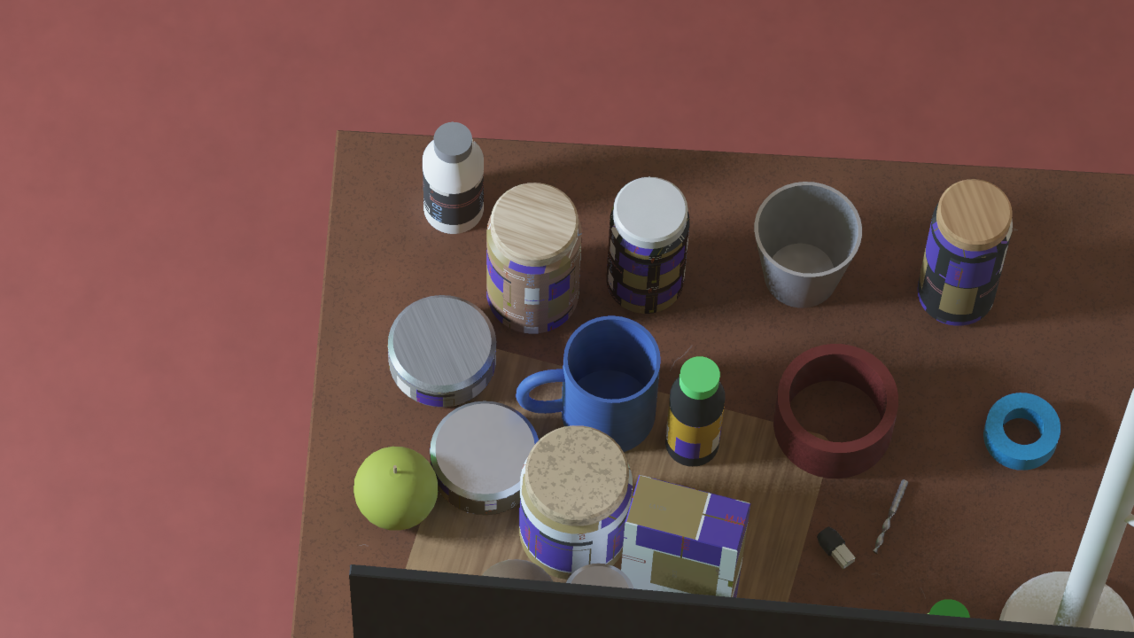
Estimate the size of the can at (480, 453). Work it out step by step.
Real size ~ 8.9 cm
Edges: (464, 510), (496, 402)
Size in the image = sqrt((496 - 464)**2 + (510 - 402)**2) = 113 px
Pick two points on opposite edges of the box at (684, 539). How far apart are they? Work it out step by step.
Real size ~ 8.8 cm
Edges: (624, 530), (744, 548)
Size in the image = sqrt((744 - 624)**2 + (548 - 530)**2) = 121 px
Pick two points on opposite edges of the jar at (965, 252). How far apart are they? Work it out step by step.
Real size ~ 6.1 cm
Edges: (926, 242), (1004, 262)
Size in the image = sqrt((1004 - 926)**2 + (262 - 242)**2) = 81 px
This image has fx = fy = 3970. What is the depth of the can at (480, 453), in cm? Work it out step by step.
Distance = focal length * real size / size in the image = 3970 * 8.9 / 113 = 312.7 cm
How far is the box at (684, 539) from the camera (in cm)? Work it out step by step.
Distance = focal length * real size / size in the image = 3970 * 8.8 / 121 = 288.7 cm
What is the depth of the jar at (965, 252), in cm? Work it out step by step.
Distance = focal length * real size / size in the image = 3970 * 6.1 / 81 = 299.0 cm
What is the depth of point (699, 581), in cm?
293.1
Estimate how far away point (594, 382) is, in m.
3.12
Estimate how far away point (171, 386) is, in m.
3.92
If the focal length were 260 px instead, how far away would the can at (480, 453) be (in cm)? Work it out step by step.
Distance = focal length * real size / size in the image = 260 * 8.9 / 113 = 20.5 cm
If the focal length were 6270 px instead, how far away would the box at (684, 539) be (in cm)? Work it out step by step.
Distance = focal length * real size / size in the image = 6270 * 8.8 / 121 = 456.0 cm
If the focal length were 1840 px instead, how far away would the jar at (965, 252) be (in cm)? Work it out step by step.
Distance = focal length * real size / size in the image = 1840 * 6.1 / 81 = 138.6 cm
